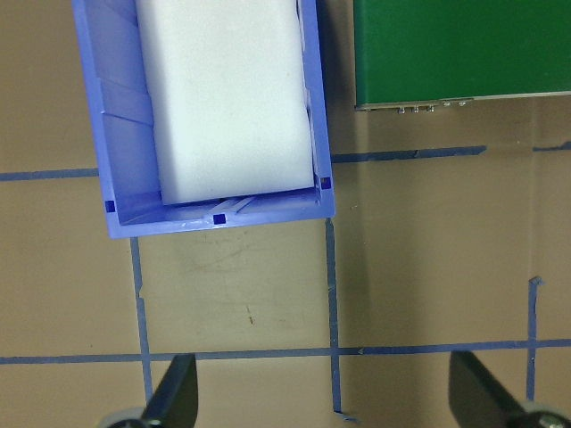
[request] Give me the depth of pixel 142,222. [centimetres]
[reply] It's about 37 cm away.
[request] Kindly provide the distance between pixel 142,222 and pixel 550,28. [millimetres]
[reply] About 418 mm, straight-line.
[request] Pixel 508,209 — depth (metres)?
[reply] Roughly 0.47 m from the viewpoint.
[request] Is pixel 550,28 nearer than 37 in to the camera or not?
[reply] Yes
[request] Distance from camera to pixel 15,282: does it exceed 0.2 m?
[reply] Yes
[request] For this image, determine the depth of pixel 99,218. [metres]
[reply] Somewhere near 0.50 m.
